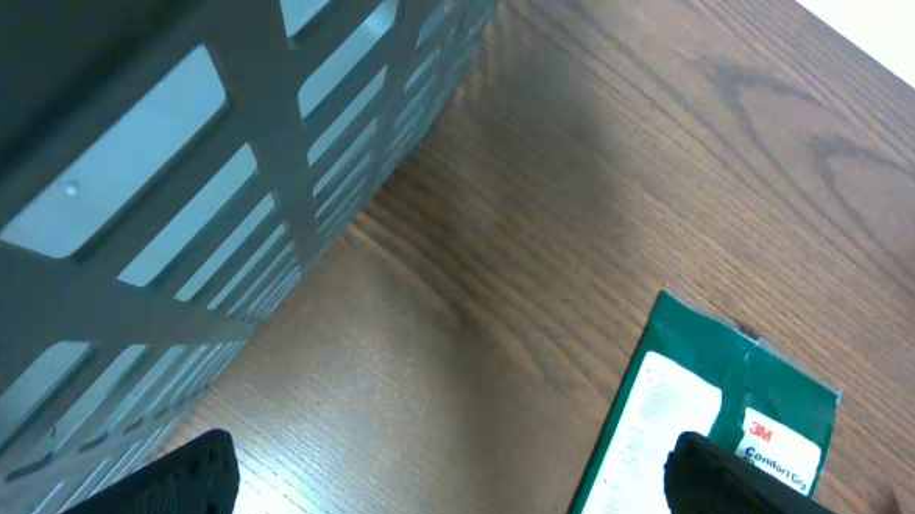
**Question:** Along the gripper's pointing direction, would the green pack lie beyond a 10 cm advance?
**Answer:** yes

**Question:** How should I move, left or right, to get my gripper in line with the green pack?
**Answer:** right

